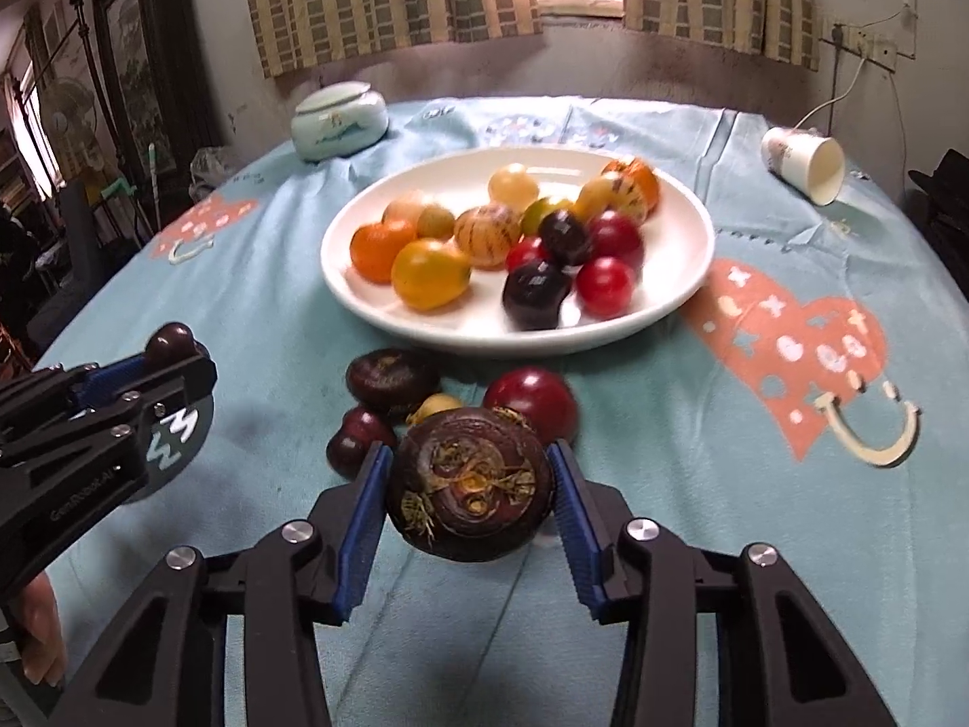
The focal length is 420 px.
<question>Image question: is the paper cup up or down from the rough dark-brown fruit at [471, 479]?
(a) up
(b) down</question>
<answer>(a) up</answer>
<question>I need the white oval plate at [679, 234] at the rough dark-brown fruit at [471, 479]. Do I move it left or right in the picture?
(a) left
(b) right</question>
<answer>(a) left</answer>
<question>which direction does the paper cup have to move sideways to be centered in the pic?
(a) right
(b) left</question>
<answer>(b) left</answer>
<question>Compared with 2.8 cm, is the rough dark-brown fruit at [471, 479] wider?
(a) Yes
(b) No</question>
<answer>(a) Yes</answer>
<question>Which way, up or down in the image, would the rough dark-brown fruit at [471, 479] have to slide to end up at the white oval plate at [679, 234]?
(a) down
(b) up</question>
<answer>(b) up</answer>
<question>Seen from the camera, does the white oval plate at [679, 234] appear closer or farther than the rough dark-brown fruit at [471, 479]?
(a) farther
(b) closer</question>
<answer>(a) farther</answer>
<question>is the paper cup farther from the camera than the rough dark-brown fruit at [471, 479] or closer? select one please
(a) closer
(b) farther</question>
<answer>(b) farther</answer>
